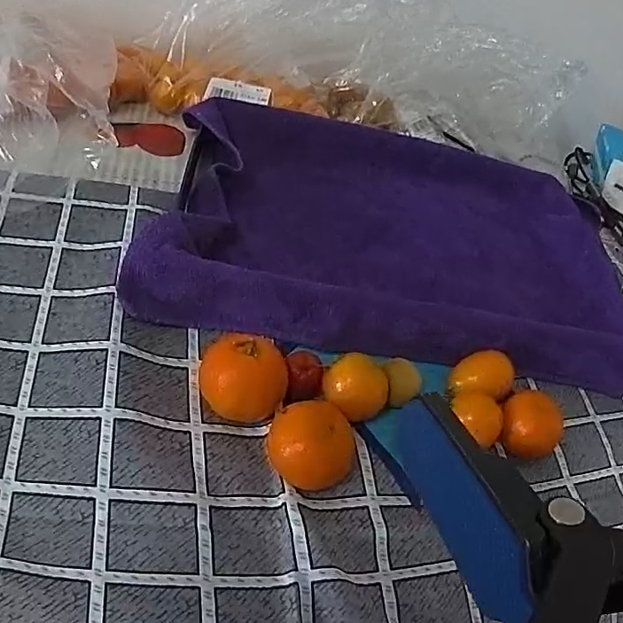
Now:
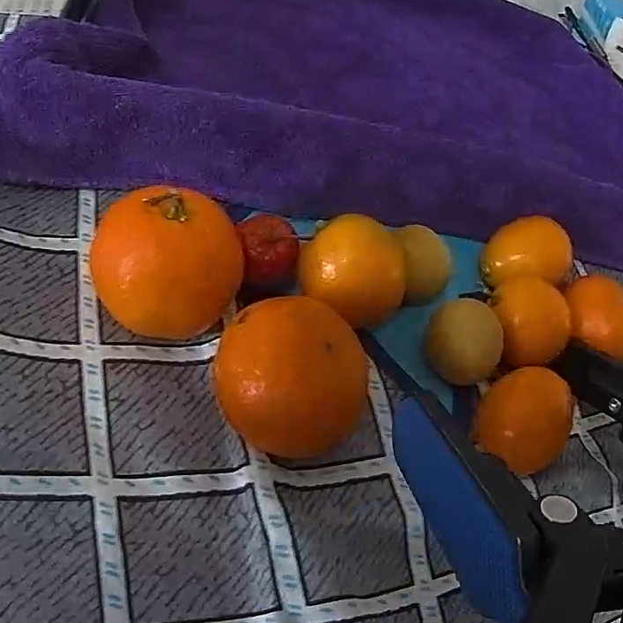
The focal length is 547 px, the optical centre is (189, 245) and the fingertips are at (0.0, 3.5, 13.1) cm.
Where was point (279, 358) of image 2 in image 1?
[303, 432]
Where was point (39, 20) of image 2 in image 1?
[161, 210]
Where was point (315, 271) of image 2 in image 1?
[331, 387]
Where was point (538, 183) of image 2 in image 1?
[490, 329]
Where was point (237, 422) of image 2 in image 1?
[278, 468]
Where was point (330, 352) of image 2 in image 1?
[333, 431]
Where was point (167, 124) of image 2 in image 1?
[246, 292]
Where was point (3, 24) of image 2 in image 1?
[126, 196]
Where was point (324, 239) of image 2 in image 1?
[337, 368]
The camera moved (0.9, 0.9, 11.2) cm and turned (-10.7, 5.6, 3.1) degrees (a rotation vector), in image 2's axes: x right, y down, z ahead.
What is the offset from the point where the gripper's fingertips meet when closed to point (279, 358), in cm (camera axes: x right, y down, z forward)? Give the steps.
In image 1: (303, 432)
Lens distortion: too large to triangulate
Depth by eye ≈ 12.1 cm
Right of the camera = (x − centre x) × depth ÷ focal length = (279 − 189) × 12.1 ÷ 547 = 2.0 cm
Down from the camera = (y − centre y) × depth ÷ focal length = (358 − 245) × 12.1 ÷ 547 = 2.5 cm
Offset = (right, down, depth) − fingertips = (2.0, 2.5, 12.1) − (0.0, 3.5, 13.1) = (2.0, -1.0, -1.0) cm
Would closing now pinch that exact spot? maybe
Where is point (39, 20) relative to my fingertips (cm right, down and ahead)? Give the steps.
In image 1: (161, 210)
Lens distortion: too large to triangulate
Depth by eye ≈ 17.7 cm
Right of the camera ≈ -5.3 cm
Down from the camera ≈ -8.0 cm
Offset = (right, down, depth) − fingertips = (-5.3, -8.0, 17.7) − (0.0, 3.5, 13.1) = (-5.3, -11.5, 4.6) cm
Would closing now pinch that exact spot? no
